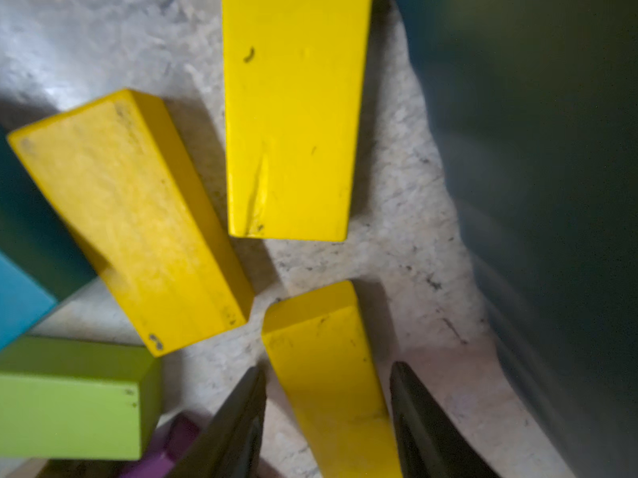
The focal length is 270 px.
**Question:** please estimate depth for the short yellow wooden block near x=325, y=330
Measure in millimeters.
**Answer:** 77 millimeters

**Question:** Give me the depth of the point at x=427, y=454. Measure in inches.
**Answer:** 2.4 inches

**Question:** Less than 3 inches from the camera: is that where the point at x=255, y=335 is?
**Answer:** no

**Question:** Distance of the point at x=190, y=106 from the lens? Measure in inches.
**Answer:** 2.8 inches

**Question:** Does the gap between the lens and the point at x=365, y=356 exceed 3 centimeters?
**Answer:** yes

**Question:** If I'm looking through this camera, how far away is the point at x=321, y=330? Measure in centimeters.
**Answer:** 7.7 centimeters

